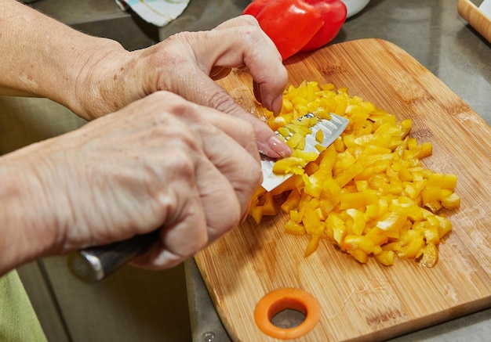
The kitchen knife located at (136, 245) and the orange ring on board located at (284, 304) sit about 200 millimeters from each other.
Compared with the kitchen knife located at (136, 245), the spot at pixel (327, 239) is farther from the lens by 207 millimeters.
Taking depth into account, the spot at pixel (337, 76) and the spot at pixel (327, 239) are 270 millimeters apart.
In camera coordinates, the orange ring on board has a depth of 731 millimeters.
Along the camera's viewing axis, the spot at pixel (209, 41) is 761 millimeters out.
